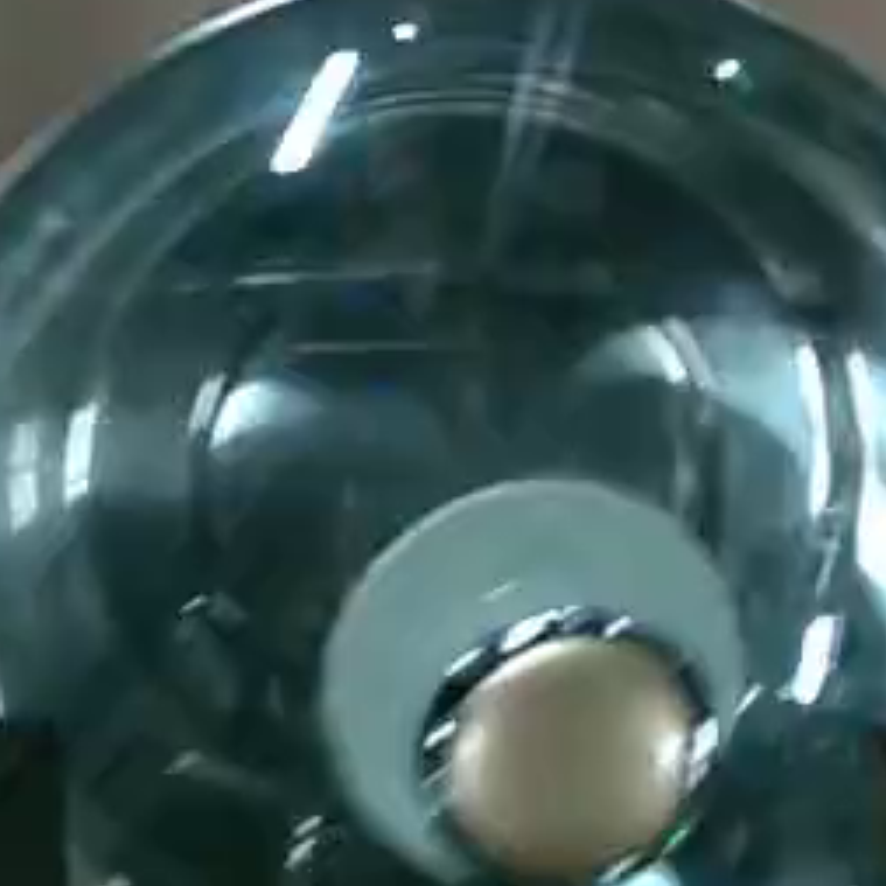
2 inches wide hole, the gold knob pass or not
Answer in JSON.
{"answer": true}
